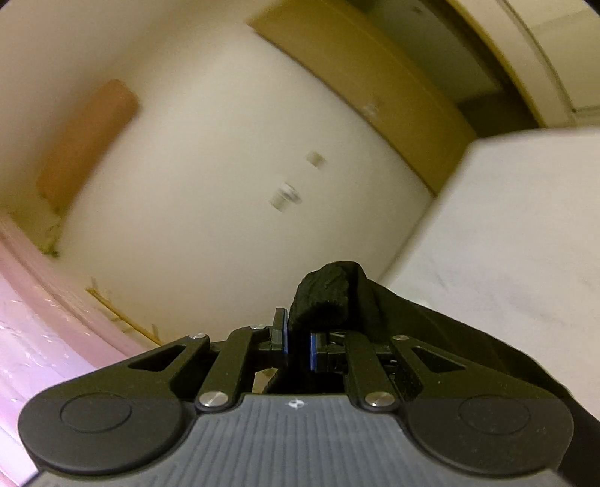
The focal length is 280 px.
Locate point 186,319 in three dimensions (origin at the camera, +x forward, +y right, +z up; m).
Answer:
(1.724, -0.764, -0.414)

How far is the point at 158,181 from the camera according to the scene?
1542 mm

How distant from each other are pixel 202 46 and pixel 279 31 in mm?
528

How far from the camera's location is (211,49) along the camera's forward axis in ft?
4.635

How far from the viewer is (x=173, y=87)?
143.5 centimetres

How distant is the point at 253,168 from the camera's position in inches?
64.71

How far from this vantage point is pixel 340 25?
4.795 feet

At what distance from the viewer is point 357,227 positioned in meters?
1.838

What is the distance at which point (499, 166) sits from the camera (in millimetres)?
858

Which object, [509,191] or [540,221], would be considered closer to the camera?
[540,221]

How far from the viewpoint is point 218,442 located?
44 mm

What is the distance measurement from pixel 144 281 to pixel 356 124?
1745 mm

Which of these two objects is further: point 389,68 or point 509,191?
point 389,68

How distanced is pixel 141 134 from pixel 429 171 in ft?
6.593

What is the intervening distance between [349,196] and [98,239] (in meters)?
1.722

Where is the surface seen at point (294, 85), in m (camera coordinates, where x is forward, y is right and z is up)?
(1.579, -0.044, 1.125)

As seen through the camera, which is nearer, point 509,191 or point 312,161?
point 509,191
